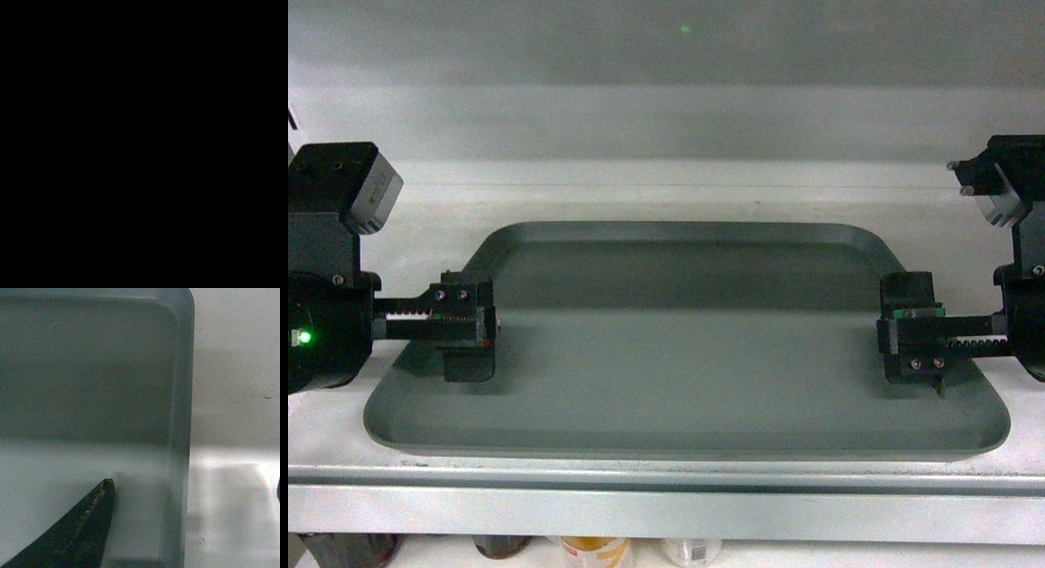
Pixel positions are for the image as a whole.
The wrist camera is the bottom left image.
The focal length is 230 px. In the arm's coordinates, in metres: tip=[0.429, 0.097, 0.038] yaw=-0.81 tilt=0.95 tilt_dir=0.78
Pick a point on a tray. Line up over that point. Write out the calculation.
Tray: pixel (82, 376)
Going straight down, the gripper lands at: (193, 489)
Offset right in the image ≈ -0.065 m
Offset up in the image ≈ 0.064 m
Image right, in the arm's axes = (cos(yaw), sin(yaw)) = (cos(-0.81), sin(-0.81)) = (0.689, -0.724)
Image up, in the arm's axes = (-sin(yaw), cos(yaw)) = (0.724, 0.689)
Move = offset right * image right + offset up * image up = -0.065 * (0.689, -0.724) + 0.064 * (0.724, 0.689) = (0.002, 0.091) m
Goal = tip + move = (0.429, 0.097) + (0.002, 0.091) = (0.431, 0.188) m
Length of the move = sqrt(0.002^2 + 0.091^2) = 0.091 m
Lined up already (within 0.02 m)? 0.091 >= 0.02, so no
